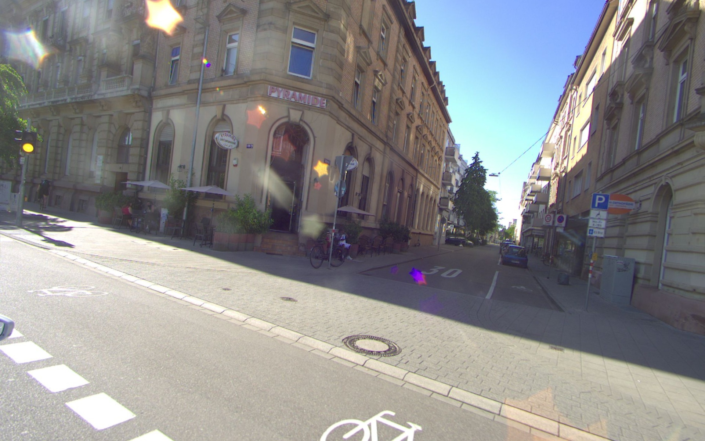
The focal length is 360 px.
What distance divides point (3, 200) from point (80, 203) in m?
4.07

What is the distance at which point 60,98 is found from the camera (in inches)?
882

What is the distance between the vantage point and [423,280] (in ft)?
41.5

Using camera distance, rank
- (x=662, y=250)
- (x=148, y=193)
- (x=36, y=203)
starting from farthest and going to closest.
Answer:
(x=36, y=203), (x=148, y=193), (x=662, y=250)

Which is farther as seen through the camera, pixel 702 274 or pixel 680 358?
pixel 702 274

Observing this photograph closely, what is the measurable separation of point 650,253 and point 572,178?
1758 cm

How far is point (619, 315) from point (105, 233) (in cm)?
1709

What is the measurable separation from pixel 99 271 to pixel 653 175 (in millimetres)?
15481

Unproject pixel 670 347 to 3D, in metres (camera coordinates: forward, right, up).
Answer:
(6.86, 5.98, -2.13)

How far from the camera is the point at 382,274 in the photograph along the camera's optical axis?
13.0 meters

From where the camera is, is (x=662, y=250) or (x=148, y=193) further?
(x=148, y=193)

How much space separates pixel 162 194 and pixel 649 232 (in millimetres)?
19309

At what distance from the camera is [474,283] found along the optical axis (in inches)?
545

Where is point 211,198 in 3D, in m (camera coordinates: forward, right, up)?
(15.41, -6.08, 1.31)

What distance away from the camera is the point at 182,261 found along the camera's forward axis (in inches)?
380

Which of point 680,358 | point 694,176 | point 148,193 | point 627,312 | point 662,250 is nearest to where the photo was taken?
point 680,358

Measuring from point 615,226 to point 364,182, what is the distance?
460 inches

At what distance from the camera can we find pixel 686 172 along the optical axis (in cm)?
938

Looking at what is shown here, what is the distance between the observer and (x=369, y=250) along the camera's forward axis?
20693mm

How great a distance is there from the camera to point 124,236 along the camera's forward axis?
1342cm

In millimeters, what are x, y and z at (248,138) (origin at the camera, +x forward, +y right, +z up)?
(14069, -4103, 3435)

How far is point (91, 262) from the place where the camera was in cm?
794

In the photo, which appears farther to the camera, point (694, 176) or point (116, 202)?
point (116, 202)
